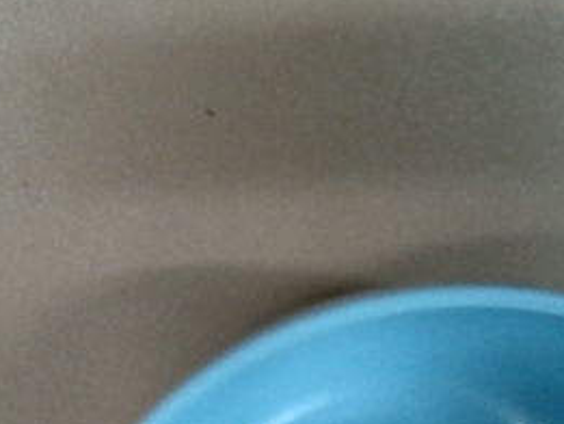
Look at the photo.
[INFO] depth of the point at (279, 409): 16.7 cm
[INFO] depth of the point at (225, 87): 17.0 cm
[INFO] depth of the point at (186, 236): 17.2 cm
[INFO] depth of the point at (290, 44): 17.0 cm
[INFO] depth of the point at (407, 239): 17.8 cm
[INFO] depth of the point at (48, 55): 16.5 cm
